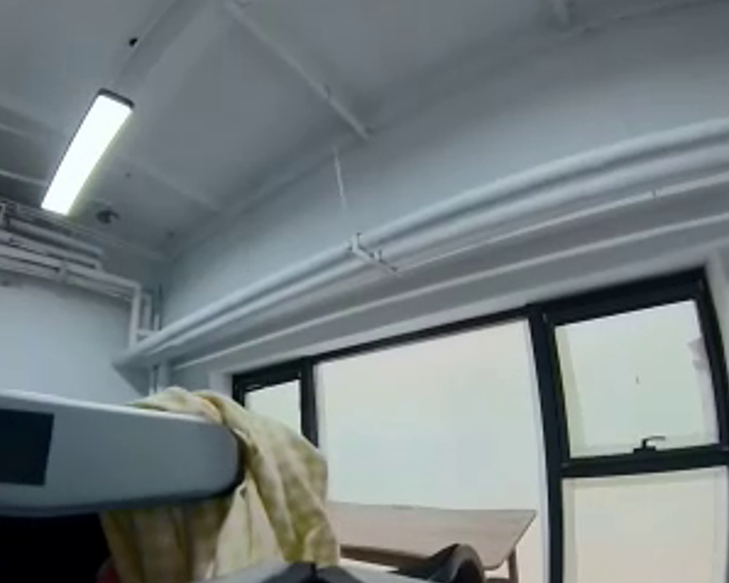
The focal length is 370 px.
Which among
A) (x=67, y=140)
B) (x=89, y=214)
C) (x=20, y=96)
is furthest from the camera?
(x=89, y=214)

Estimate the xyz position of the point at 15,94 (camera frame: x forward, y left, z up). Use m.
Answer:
(2.021, 2.466, 1.666)

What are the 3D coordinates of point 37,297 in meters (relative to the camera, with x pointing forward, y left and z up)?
(3.085, 3.408, 0.119)

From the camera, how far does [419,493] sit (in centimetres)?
230.8

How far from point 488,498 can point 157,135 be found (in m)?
3.62

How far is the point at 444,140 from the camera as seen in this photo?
8.067ft

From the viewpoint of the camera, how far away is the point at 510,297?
2.14m

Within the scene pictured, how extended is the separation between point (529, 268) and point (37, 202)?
430.9 centimetres

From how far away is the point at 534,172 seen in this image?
1.55m

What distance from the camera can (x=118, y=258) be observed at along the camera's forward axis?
379.3 cm

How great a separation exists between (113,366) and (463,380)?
364.2 centimetres

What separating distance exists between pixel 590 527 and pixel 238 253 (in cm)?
341.0

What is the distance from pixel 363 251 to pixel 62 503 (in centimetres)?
185.9

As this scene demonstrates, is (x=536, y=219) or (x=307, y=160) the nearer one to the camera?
(x=536, y=219)

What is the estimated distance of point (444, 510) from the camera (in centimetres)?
176.6

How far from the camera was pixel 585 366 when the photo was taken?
78.94 inches

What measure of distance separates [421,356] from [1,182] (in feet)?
13.44

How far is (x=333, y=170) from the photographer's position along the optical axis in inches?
116.03

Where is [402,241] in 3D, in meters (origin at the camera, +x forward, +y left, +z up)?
(1.931, -0.192, 0.255)

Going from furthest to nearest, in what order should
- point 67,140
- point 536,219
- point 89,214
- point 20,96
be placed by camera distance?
point 89,214
point 67,140
point 20,96
point 536,219

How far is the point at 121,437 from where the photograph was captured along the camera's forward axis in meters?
0.09

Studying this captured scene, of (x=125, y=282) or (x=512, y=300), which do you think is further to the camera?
(x=125, y=282)
